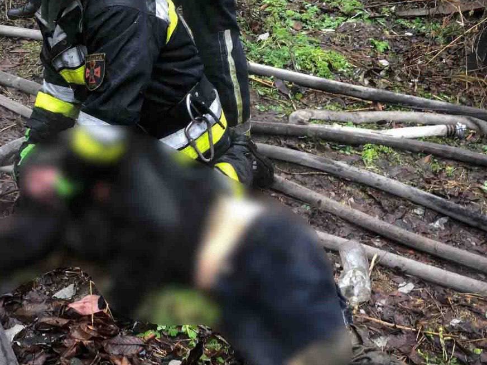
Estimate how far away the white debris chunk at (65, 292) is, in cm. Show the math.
Edge pixels: (52, 297), (74, 285)
True size ≈ 13.1 cm
Size in pixels = √((74 − 52)² + (297 − 285)²) = 25 px
Focal length ≈ 540 px
Depth = focal length × true size / size in pixels = 540 × 13.1 / 25 = 283.0 cm
